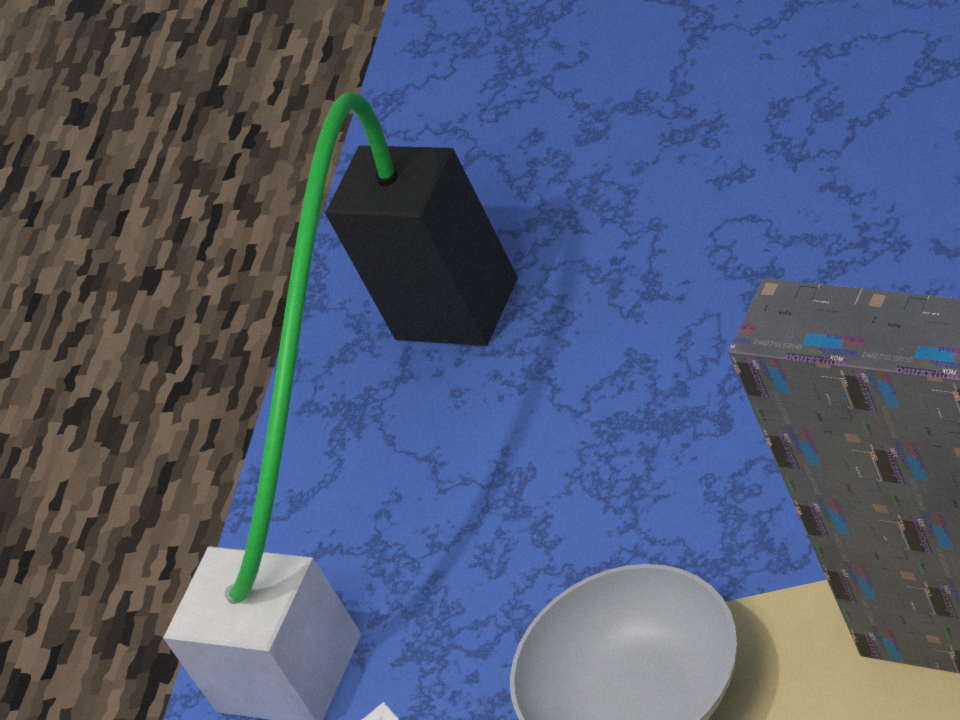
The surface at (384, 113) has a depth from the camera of 230 cm.
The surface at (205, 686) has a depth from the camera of 193 cm.
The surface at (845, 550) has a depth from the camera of 171 cm.
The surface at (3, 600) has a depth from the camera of 328 cm.
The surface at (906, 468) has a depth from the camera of 162 cm.
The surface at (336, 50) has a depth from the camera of 372 cm.
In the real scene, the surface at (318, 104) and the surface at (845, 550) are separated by 203 cm, point to point.
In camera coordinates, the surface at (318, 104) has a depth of 366 cm.
